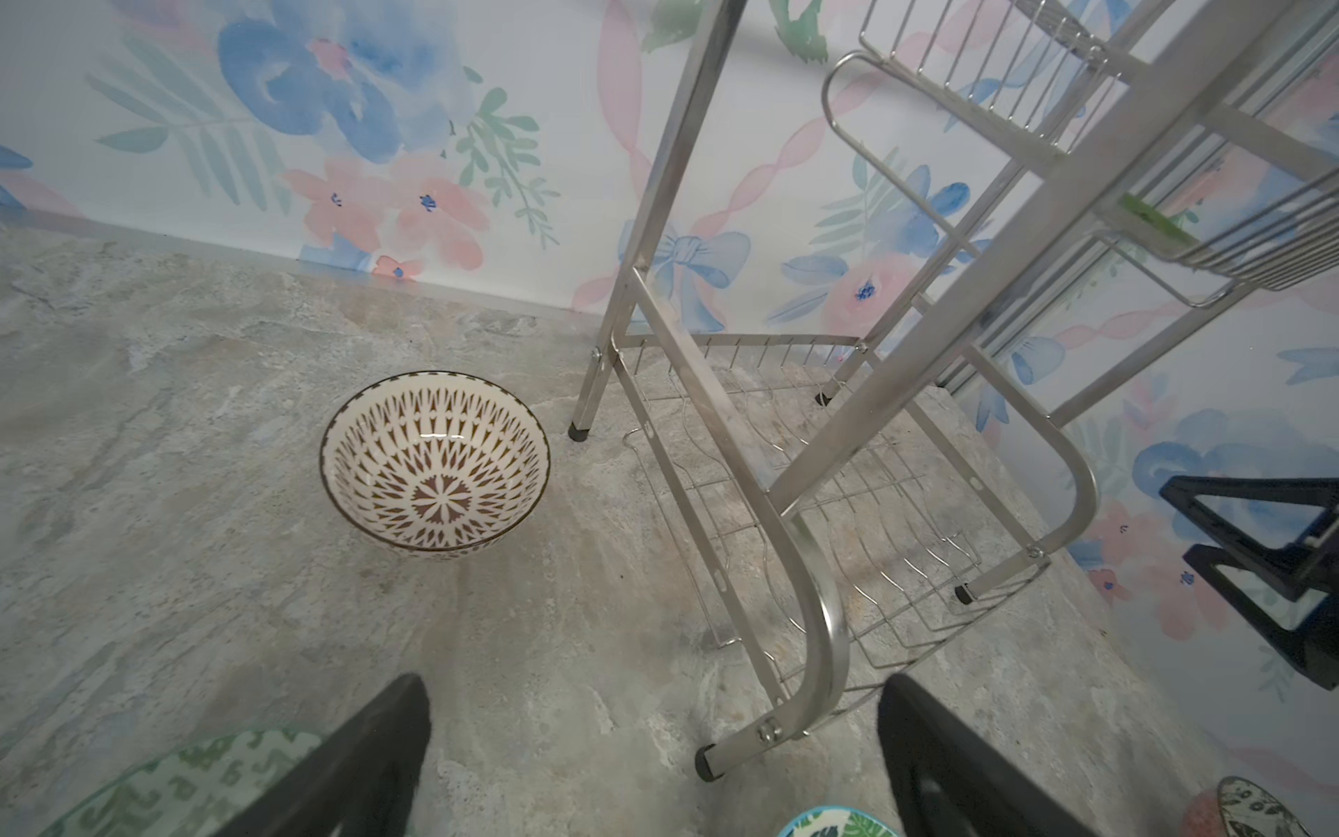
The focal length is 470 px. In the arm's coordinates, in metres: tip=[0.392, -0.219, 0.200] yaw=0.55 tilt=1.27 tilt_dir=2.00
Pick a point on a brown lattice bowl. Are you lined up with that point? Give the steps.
Brown lattice bowl: at (434, 448)
Going straight down, the gripper lands at: (509, 831)
Offset right in the picture ≈ -0.088 m
Offset up in the picture ≈ 0.175 m
Picture right, in the arm's axes = (cos(yaw), sin(yaw)) = (cos(0.55), sin(0.55)) = (0.853, 0.523)
Picture up, in the arm's axes = (-sin(yaw), cos(yaw)) = (-0.523, 0.853)
Move = offset right · picture right + offset up · picture up = -0.088 · (0.853, 0.523) + 0.175 · (-0.523, 0.853) = (-0.167, 0.103) m
Target = tip + move = (0.392, -0.219) + (-0.167, 0.103) = (0.225, -0.116) m
Length of the move = √((-0.167)² + 0.103²) = 0.196 m
Lined up (within 0.02 m)? 0.196 ≥ 0.02, so no
